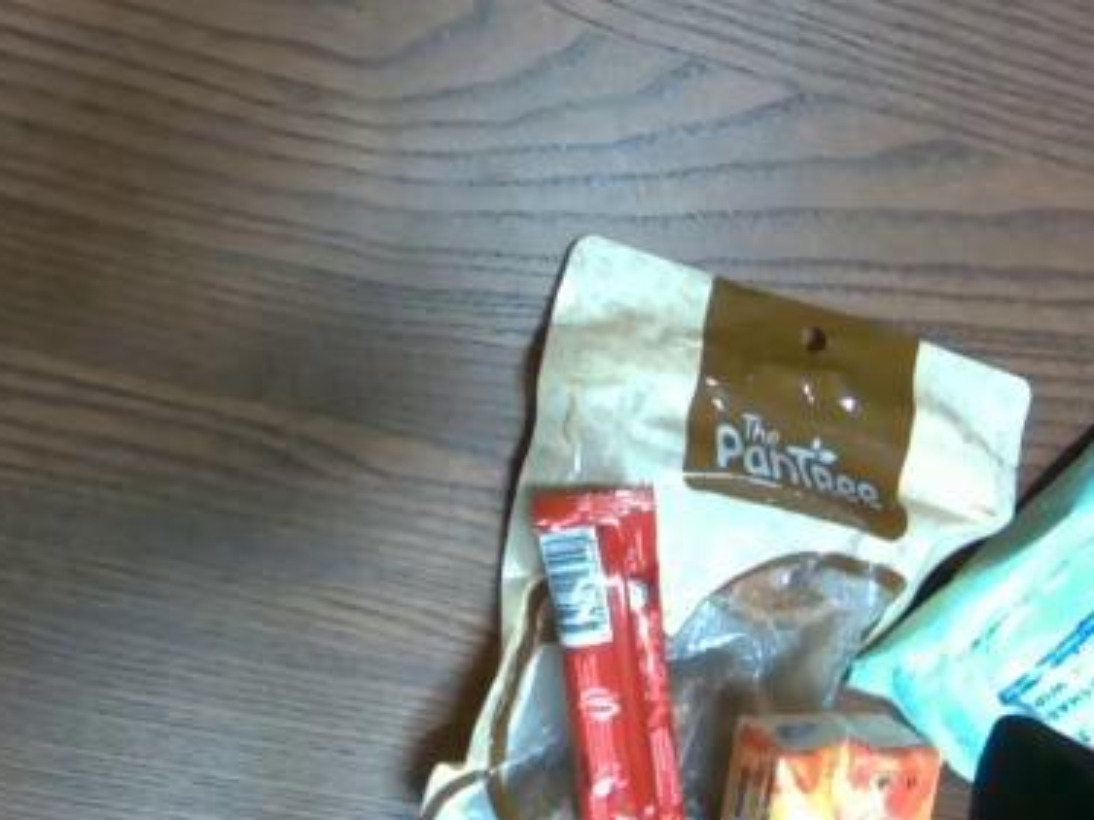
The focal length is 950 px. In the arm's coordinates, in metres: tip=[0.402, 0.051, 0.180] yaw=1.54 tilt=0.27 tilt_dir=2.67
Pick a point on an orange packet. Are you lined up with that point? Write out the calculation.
Orange packet: at (835, 777)
Where the gripper would land: (375, 417)
Gap right in the image ≈ 0.119 m
Gap up in the image ≈ -0.086 m
Image right, in the arm's axes = (cos(yaw), sin(yaw)) = (cos(1.54), sin(1.54)) = (0.031, 1.000)
Image up, in the arm's axes = (-sin(yaw), cos(yaw)) = (-1.000, 0.031)
Move = gap right × image right + gap up × image up = 0.119 × (0.031, 1.000) + (-0.086) × (-1.000, 0.031) = (0.090, 0.116) m
Target = tip + move = (0.402, 0.051) + (0.090, 0.116) = (0.492, 0.167) m
Length of the move = √(0.090² + 0.116²) = 0.147 m
Lined up (within 0.02 m)? 0.147 ≥ 0.02, so no
